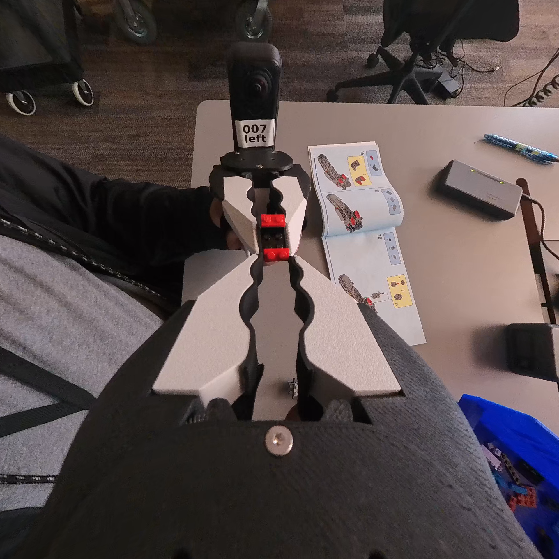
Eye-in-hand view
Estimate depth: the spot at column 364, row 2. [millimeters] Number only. 1587
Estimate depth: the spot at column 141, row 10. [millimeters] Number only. 1329
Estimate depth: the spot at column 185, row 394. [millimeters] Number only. 63
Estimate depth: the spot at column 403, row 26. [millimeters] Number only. 915
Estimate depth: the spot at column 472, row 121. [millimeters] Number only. 444
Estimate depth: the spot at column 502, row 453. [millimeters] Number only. 332
